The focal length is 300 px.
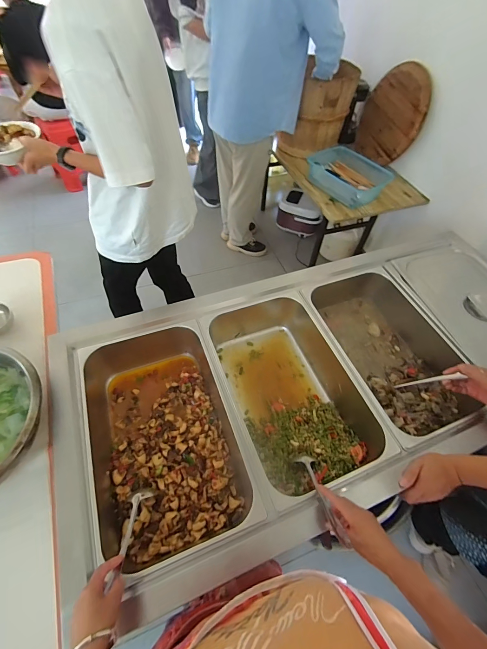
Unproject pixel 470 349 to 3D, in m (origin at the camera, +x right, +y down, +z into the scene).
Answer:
(0.661, 0.074, 0.880)

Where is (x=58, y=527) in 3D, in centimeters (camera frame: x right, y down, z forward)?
(-32.6, 35.7, 53.3)

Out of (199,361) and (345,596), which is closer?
(345,596)

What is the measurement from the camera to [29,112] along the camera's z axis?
1.90 metres

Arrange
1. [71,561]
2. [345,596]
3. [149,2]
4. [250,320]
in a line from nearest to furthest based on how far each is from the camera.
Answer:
[345,596]
[71,561]
[250,320]
[149,2]

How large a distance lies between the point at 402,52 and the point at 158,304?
1.70 metres

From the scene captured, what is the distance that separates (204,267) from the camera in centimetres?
251.8

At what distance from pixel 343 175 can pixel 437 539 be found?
5.178 ft

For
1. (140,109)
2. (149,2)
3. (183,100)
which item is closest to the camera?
(140,109)

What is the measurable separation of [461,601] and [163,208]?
163.7 cm

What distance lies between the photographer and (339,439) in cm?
77.1

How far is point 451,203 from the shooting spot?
5.012 feet

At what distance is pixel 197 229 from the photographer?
2.37m

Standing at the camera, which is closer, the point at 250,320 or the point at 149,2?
the point at 250,320

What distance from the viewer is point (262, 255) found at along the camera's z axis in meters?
1.99

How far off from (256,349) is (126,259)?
1.713 ft

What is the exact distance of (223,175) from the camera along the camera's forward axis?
1738 millimetres

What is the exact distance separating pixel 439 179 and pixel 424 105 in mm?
389

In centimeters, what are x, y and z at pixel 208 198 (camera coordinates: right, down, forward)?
(-26.5, -95.1, 228.7)

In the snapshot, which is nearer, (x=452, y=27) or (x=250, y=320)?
(x=250, y=320)

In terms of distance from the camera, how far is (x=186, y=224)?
42.67 inches

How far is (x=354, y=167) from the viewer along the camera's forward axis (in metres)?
1.55

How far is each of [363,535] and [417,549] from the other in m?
0.92
